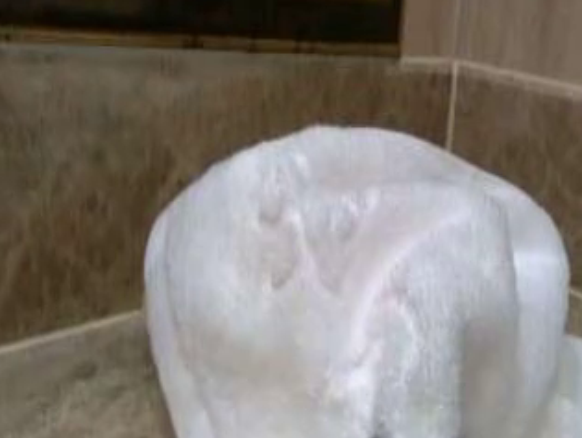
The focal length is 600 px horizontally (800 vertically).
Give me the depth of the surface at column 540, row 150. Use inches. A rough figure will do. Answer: 18 in
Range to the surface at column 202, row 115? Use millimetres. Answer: 382 mm
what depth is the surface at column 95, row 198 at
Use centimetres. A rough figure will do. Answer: 35 cm
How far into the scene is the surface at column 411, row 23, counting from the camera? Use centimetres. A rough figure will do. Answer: 49 cm
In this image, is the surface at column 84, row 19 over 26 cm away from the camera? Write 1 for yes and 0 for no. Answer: 1
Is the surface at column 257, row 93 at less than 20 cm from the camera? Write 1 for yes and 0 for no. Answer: 0
